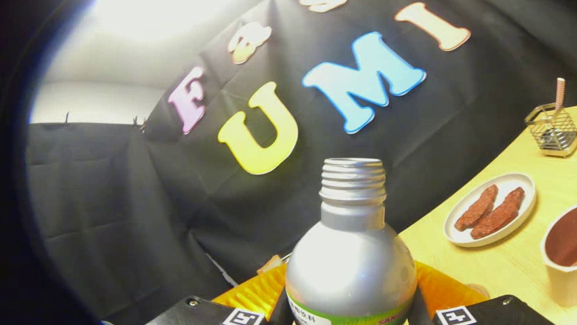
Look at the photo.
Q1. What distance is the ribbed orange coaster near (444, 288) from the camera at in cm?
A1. 7.3

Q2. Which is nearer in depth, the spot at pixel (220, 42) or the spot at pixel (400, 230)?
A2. spot at pixel (400, 230)

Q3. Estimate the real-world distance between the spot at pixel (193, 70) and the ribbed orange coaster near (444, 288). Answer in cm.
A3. 122.3

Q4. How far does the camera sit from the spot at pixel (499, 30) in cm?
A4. 38.6

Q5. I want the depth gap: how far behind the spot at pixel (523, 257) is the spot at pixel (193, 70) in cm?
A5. 84.5

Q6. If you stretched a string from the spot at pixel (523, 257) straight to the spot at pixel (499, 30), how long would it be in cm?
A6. 89.8

